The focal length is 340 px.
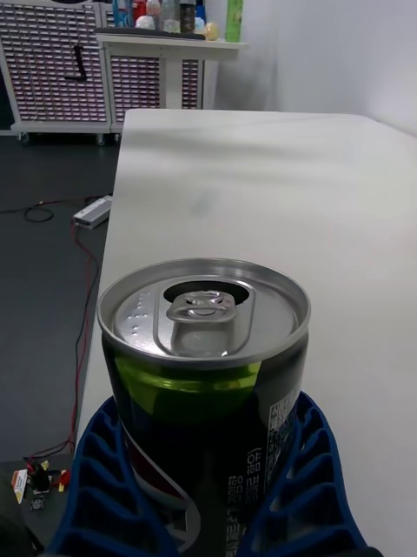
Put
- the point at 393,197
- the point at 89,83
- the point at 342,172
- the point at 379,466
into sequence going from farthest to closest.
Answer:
the point at 89,83 > the point at 342,172 > the point at 393,197 > the point at 379,466

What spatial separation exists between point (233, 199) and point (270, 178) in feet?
0.312

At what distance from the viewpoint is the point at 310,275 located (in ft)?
0.932

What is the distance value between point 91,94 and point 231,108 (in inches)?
63.14

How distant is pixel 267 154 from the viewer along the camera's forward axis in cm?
55.5

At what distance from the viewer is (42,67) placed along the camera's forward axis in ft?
9.386

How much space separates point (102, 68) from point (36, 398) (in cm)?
291.9

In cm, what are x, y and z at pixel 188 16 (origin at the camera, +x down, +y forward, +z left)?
(-115.1, 147.1, 7.0)

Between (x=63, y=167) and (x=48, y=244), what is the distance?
118.8cm

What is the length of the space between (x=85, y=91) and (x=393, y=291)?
3457 mm

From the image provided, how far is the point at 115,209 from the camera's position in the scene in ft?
1.191

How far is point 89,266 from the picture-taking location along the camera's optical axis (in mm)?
1666

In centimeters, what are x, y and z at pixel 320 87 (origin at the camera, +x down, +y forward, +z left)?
(-62.1, 108.5, -37.0)

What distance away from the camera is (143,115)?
0.739m

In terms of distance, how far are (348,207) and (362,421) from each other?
28.7 cm

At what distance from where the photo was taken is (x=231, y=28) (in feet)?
4.614

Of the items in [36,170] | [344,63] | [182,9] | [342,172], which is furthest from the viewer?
[36,170]

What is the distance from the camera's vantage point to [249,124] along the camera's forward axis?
0.716 m

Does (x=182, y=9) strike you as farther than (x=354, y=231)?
Yes

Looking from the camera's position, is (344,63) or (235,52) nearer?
(344,63)

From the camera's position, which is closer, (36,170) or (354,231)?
(354,231)

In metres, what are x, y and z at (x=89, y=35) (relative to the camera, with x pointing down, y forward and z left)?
(-2.028, 2.784, 0.950)

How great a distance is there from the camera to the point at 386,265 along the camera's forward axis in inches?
11.94
